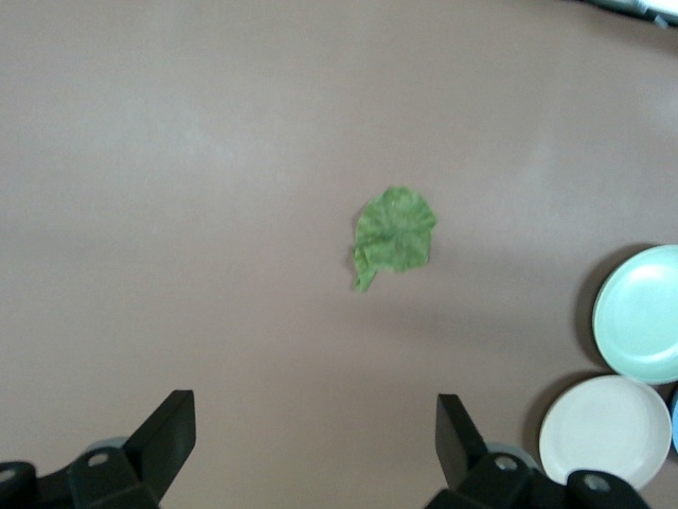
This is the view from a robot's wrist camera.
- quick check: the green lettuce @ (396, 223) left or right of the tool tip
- Right
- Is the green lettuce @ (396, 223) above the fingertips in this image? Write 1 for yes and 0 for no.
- 1
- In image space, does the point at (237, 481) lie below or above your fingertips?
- Below
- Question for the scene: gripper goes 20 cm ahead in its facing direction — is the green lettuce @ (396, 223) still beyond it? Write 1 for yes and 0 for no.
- 1
